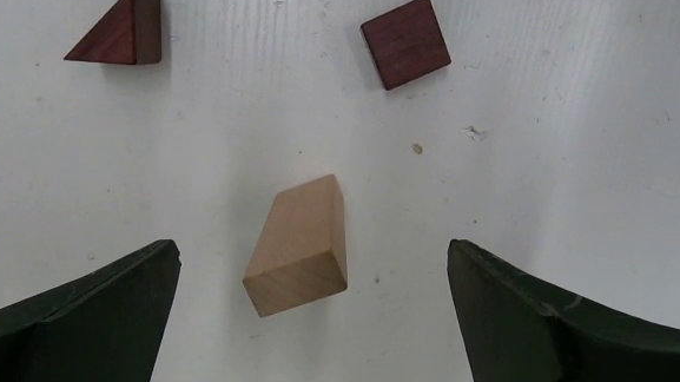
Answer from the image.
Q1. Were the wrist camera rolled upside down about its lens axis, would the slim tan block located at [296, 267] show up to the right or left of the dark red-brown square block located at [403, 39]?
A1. Right

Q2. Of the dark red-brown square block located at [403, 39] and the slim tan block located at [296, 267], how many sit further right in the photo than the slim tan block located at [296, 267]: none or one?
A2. One

